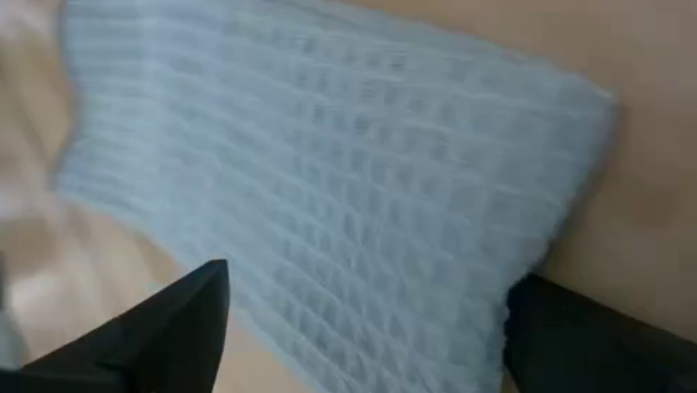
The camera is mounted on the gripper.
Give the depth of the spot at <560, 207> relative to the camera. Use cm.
~9.0 cm
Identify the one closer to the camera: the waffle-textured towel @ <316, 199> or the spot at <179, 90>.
The waffle-textured towel @ <316, 199>
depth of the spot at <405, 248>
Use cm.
~10.7 cm
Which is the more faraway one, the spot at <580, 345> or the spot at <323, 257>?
The spot at <323, 257>
